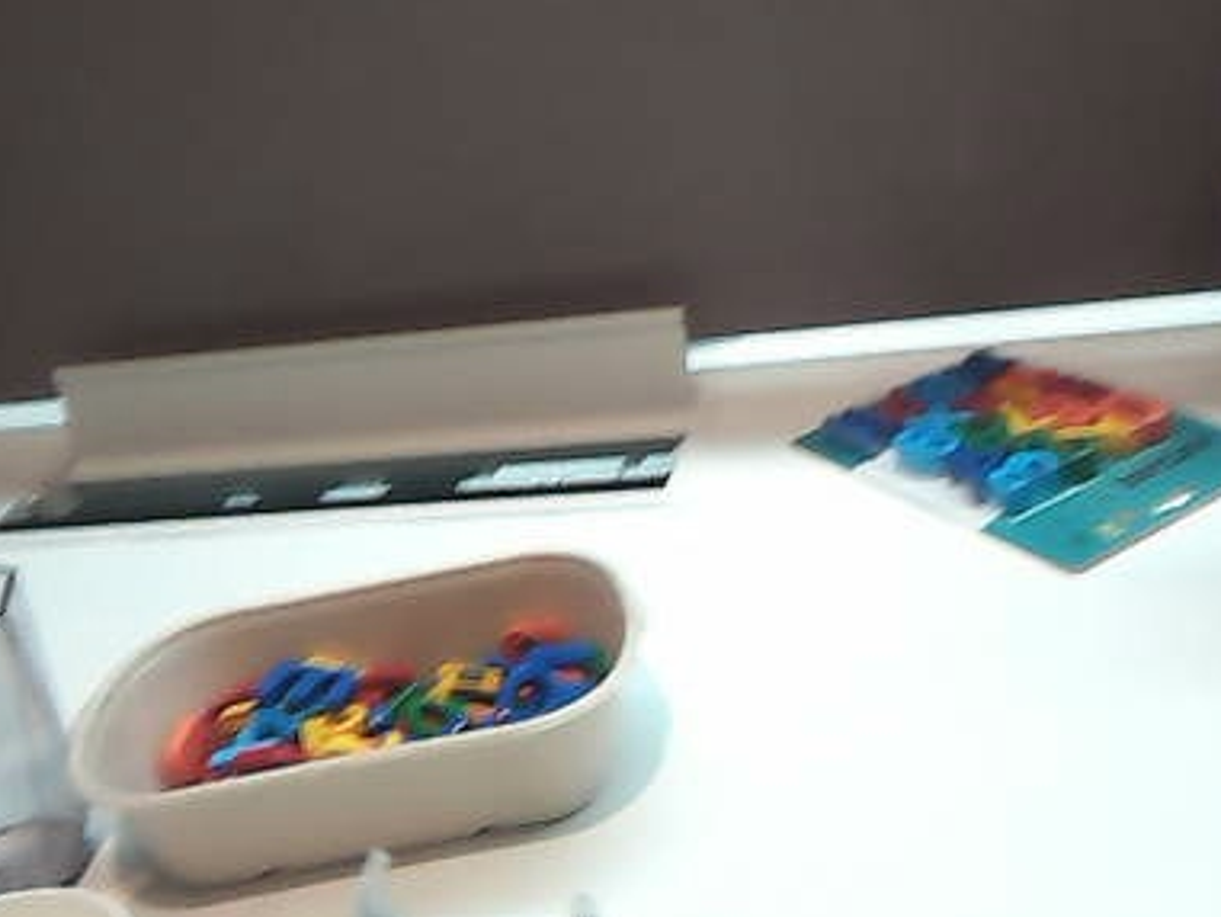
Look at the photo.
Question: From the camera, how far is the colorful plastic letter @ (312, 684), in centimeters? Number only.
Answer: 51

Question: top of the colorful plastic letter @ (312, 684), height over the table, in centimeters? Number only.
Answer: 3

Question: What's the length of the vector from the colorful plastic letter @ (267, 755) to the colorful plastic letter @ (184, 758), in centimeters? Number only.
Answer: 4

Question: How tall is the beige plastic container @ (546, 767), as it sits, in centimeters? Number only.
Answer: 4

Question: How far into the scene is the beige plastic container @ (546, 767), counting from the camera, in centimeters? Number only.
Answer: 45

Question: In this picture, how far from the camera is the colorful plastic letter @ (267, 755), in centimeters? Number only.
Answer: 48

